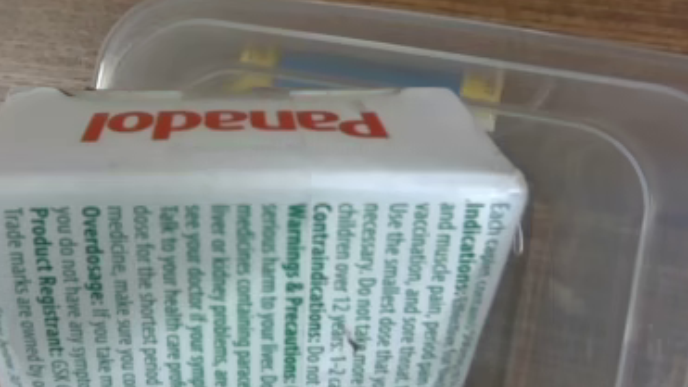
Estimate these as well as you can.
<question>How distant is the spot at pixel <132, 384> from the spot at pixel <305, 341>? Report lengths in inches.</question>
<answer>0.7 inches</answer>
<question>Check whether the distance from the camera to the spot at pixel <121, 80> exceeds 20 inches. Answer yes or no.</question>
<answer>no</answer>
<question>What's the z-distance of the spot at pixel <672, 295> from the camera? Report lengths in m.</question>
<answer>0.217 meters</answer>
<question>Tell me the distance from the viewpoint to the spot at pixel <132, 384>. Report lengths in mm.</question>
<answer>61 millimeters</answer>
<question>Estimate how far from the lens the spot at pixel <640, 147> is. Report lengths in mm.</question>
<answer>220 millimeters</answer>
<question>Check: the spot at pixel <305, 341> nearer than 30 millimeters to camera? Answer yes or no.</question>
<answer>no</answer>
